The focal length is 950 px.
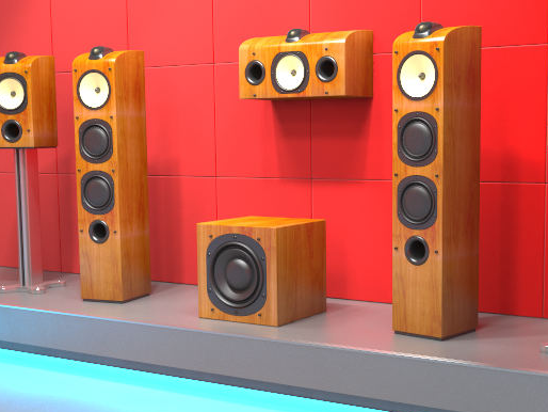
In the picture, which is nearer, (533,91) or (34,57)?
(533,91)

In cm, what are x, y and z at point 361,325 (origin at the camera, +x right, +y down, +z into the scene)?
(32, 43, 340)

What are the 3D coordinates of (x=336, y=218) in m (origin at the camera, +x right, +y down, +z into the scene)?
(0.26, 0.05, 3.93)

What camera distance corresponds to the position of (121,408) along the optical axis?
3.27 meters

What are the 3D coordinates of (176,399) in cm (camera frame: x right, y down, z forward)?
(-35, 69, 337)

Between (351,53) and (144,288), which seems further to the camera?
(144,288)

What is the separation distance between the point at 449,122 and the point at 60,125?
2359 millimetres

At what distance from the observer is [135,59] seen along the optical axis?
3.98m

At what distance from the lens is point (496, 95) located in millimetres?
3508

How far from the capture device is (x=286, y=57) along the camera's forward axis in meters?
3.74

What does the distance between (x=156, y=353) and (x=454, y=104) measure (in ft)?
4.60

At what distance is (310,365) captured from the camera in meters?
3.10

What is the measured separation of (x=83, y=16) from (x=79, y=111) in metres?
0.90

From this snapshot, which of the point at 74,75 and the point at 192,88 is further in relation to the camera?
the point at 192,88

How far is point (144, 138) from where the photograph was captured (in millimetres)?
4047

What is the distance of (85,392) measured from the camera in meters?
3.49

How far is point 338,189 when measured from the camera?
3.91m

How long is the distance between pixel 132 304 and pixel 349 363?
120 cm

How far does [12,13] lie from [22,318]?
180 centimetres

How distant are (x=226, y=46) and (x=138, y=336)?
4.54 feet

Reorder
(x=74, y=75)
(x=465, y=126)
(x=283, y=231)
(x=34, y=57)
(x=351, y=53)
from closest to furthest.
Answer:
(x=465, y=126) < (x=283, y=231) < (x=351, y=53) < (x=74, y=75) < (x=34, y=57)

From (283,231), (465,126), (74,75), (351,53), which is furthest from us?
(74,75)

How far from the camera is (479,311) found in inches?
142
